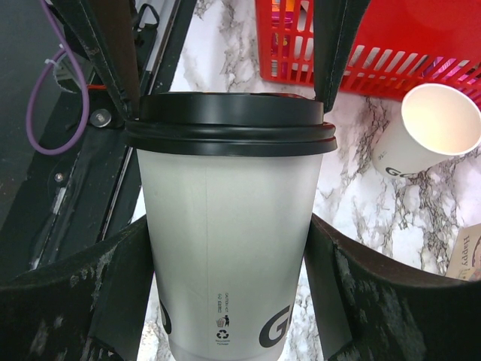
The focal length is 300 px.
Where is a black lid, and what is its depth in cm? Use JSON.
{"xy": [244, 124], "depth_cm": 9.2}
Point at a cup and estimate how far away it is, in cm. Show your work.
Position in the image: (437, 128)
Endpoints: (408, 92), (437, 163)
Span in the image = √((437 − 408)² + (163 − 92)²) = 77 px
Real span ≈ 8.4 cm
Depth = focal length × real span ÷ span in the image = 300 × 8.4 ÷ 77 = 32.7 cm
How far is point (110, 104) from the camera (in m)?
0.437
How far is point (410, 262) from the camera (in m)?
0.371
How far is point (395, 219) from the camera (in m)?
0.390
